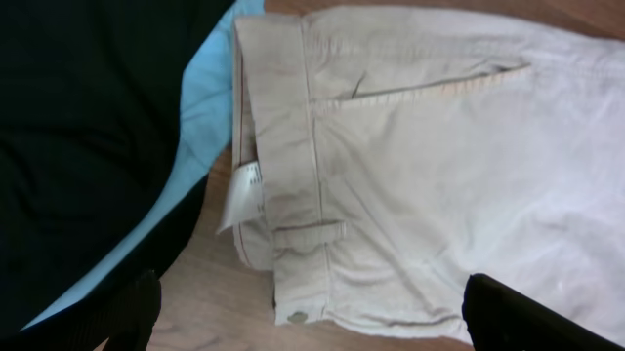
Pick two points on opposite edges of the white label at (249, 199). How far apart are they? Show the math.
Real size ≈ 2.7 cm
Edge pixels: (227, 194), (262, 203)
Size in the image = √((262 − 227)² + (203 − 194)²) = 36 px
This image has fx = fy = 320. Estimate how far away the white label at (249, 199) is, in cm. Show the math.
Distance from the camera = focal length × real size / size in the image = 320 × 2.7 / 36 = 24.0 cm
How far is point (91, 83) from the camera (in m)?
0.22
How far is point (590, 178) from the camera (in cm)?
29.6
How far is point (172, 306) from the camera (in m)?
0.27
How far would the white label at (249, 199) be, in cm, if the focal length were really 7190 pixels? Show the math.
Distance from the camera = focal length × real size / size in the image = 7190 × 2.7 / 36 = 539.2 cm
